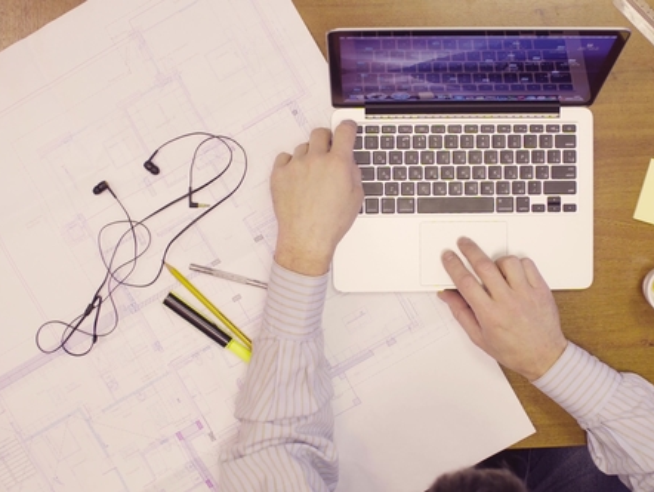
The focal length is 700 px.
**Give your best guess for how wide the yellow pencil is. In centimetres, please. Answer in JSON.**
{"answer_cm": 0.8}

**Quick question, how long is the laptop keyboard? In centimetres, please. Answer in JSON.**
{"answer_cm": 25.5}

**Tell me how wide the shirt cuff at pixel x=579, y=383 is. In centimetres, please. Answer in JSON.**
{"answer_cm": 7.6}

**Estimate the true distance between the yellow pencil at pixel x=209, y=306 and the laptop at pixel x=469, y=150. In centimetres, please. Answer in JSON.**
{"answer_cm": 36.1}

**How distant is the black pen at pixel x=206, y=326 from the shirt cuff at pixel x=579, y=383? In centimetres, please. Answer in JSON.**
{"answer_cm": 44.0}

